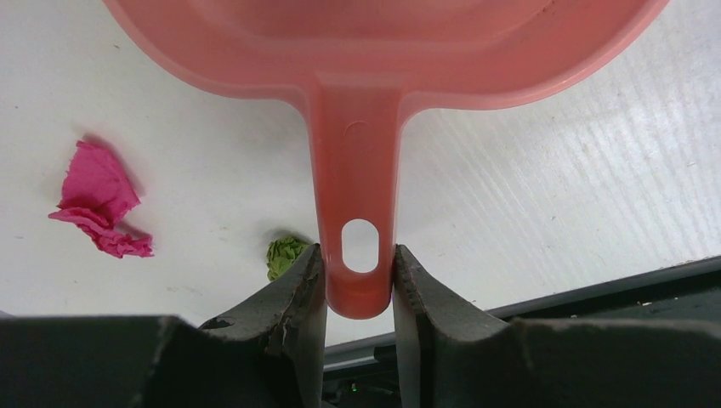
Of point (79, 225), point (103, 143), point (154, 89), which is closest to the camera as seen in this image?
point (154, 89)

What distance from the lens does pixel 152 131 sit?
0.562ft

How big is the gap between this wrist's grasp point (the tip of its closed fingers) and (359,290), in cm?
2.2

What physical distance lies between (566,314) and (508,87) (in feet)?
0.658

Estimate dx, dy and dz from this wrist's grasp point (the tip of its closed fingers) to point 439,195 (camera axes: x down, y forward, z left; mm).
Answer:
(-26, 27, -36)

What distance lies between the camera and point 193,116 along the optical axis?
6.39 inches

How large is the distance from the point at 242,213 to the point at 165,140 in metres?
0.054

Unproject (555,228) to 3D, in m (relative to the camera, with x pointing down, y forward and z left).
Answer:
(0.008, 0.181, -0.093)

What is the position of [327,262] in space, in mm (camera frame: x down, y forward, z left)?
(17, 125, 13)

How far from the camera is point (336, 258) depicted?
0.410 feet

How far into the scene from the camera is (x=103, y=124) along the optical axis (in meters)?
0.172

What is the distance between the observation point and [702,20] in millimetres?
112

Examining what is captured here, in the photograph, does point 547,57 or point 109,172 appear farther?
point 109,172

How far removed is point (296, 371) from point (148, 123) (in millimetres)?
149

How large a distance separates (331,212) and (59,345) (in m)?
0.087

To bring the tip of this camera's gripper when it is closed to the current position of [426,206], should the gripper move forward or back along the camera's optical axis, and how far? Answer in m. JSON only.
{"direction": "forward", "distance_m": 0.033}

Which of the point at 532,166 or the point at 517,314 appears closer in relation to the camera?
the point at 532,166

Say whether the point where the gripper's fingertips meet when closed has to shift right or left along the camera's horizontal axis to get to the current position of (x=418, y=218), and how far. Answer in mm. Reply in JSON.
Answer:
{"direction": "right", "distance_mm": 28}

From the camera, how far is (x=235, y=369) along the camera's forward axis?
47 millimetres

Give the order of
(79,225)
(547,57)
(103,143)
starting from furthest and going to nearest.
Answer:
(79,225)
(103,143)
(547,57)

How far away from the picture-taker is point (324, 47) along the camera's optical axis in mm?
113

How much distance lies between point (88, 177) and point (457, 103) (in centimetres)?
19.7

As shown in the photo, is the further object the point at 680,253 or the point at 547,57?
the point at 680,253

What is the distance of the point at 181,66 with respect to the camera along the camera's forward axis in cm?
10.2

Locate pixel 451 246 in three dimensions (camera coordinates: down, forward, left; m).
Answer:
(0.019, 0.200, -0.046)

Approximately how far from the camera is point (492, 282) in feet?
0.717

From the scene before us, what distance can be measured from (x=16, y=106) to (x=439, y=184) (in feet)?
0.661
